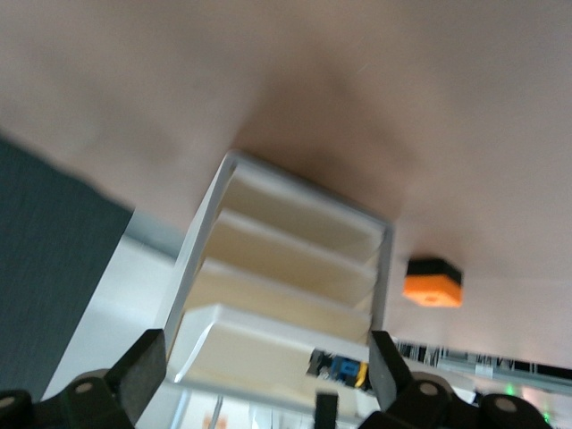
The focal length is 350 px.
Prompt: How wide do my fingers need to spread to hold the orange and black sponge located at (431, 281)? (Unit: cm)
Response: 9.8

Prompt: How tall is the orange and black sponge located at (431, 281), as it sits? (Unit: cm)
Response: 6.2

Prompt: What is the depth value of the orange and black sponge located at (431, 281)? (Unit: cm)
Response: 61.1

